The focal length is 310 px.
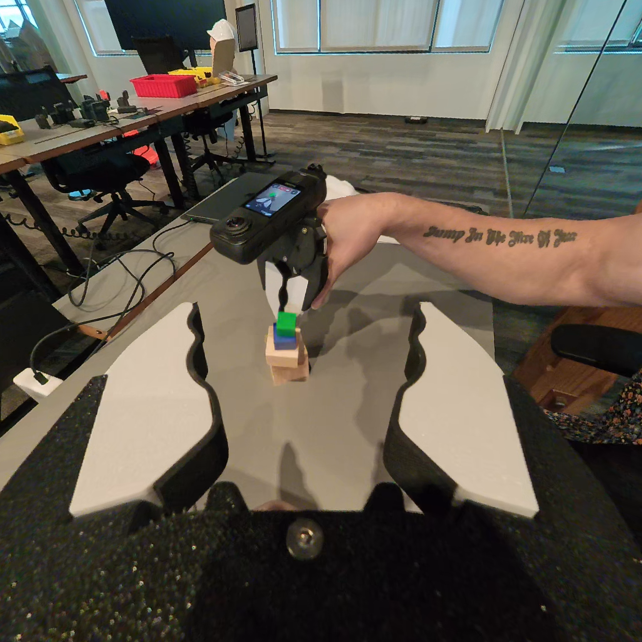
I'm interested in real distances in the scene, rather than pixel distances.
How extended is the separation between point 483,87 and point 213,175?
147.42 inches

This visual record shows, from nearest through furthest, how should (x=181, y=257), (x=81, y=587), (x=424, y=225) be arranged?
(x=81, y=587)
(x=424, y=225)
(x=181, y=257)

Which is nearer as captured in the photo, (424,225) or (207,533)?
(207,533)

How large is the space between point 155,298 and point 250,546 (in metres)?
0.627

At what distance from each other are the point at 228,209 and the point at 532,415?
2.745ft

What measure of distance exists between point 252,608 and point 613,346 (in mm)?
638

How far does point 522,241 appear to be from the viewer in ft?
1.200

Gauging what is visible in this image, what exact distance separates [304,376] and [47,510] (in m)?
0.387

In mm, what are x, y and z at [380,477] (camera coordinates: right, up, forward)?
(64, -173, 344)

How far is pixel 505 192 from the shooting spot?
2.804 m

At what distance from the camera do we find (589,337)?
0.508m

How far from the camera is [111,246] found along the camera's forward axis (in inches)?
84.74

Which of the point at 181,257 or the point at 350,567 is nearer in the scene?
the point at 350,567

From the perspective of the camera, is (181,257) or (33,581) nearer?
(33,581)

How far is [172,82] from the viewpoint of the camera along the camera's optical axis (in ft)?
7.172

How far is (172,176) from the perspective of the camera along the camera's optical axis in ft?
8.074

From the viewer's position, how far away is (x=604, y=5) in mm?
3327

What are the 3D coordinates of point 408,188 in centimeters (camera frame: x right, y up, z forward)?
(79.1, 121.2, 289.1)

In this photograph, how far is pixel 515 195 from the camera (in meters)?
2.742

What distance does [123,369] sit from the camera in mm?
85

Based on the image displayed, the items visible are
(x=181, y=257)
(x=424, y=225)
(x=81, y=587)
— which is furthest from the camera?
(x=181, y=257)

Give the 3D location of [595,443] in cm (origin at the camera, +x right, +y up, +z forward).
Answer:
(35.9, -16.2, 42.2)

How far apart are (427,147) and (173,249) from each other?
3.934 metres
